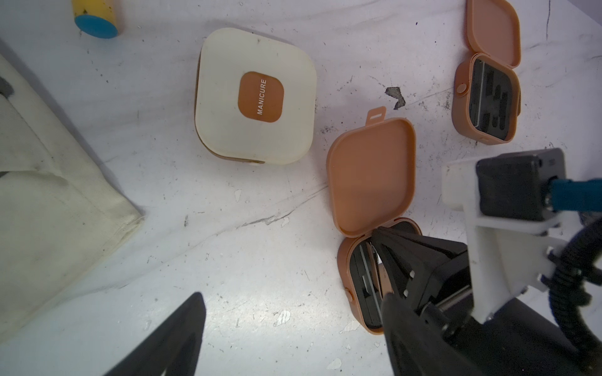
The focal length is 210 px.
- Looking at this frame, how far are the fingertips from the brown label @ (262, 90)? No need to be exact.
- roughly 17 centimeters
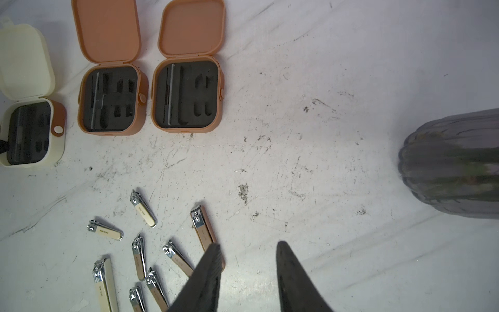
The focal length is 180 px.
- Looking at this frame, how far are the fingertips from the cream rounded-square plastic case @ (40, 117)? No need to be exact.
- roughly 43 centimeters
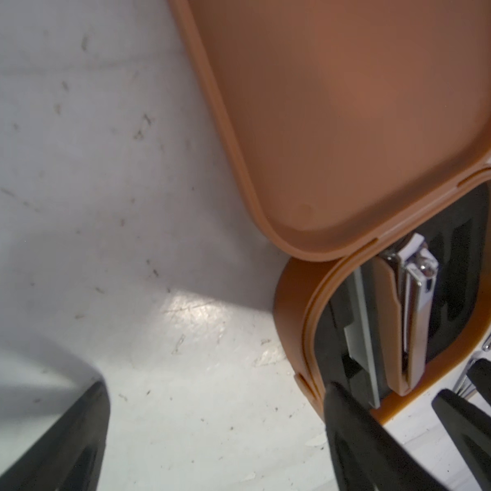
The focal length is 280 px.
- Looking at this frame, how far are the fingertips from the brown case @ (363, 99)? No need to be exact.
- roughly 10 centimeters
